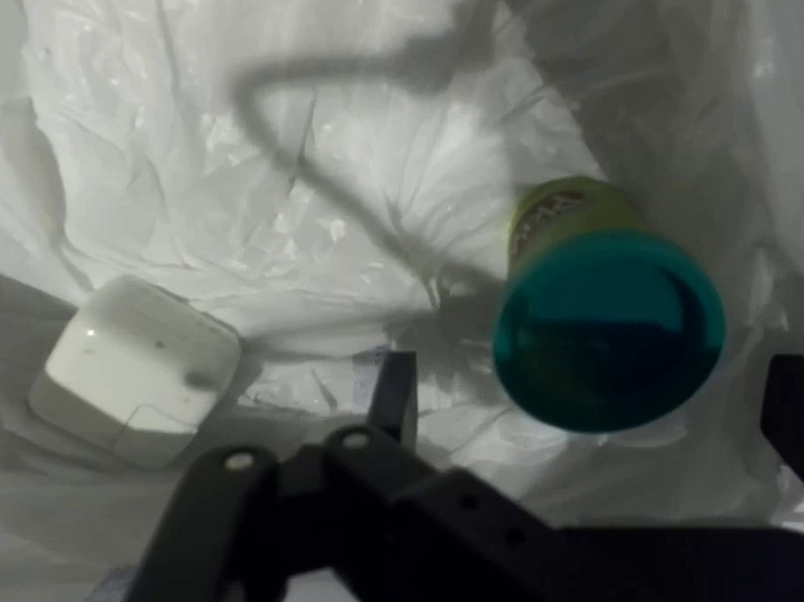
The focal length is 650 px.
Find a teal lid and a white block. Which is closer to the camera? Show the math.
Teal lid: at (609, 326), depth: about 14.8 cm
White block: at (135, 372), depth: about 18.5 cm
Compare the depths: 14.8 < 18.5
Answer: teal lid
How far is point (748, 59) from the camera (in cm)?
16.5
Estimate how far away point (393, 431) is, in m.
0.125
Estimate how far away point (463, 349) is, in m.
0.206
